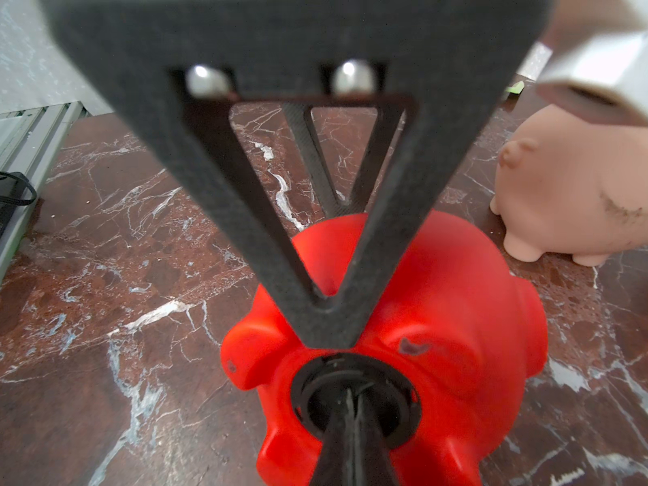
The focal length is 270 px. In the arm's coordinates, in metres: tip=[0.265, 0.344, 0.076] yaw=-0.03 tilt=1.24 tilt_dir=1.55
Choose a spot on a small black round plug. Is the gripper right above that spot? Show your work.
Small black round plug: pixel (400, 410)
Going straight down, the gripper lands at: (352, 401)
Gap right in the image ≈ 0.015 m
Gap up in the image ≈ -0.006 m
Image right, in the arm's axes = (cos(yaw), sin(yaw)) = (cos(-0.03), sin(-0.03)) = (1.000, -0.030)
Image up, in the arm's axes = (-sin(yaw), cos(yaw)) = (0.030, 1.000)
Move = gap right * image right + gap up * image up = 0.015 * (1.000, -0.030) + (-0.006) * (0.030, 1.000) = (0.015, -0.006) m
New position = tip + move = (0.265, 0.344) + (0.015, -0.006) = (0.280, 0.338) m
Distance to move = sqrt(0.015^2 + (-0.006)^2) = 0.016 m
Lined up (within 0.02 m)? 0.016 < 0.02, so yes
